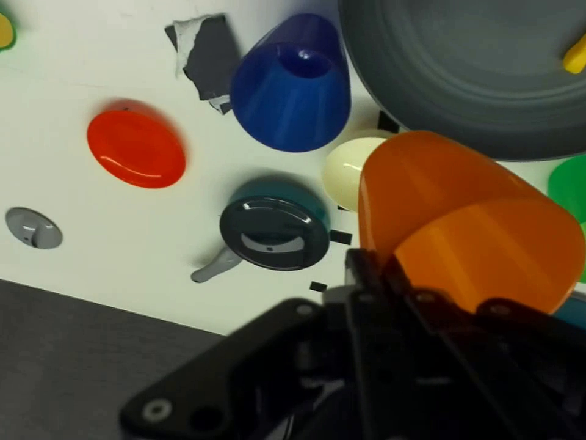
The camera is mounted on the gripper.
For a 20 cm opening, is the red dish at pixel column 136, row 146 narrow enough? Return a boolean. True
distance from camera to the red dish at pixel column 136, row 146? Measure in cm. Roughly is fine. Maybe 42 cm.
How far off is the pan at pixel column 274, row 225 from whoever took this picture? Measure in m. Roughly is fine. 0.44 m or so.
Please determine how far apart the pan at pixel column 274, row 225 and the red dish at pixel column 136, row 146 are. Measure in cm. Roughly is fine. Looks like 15 cm.
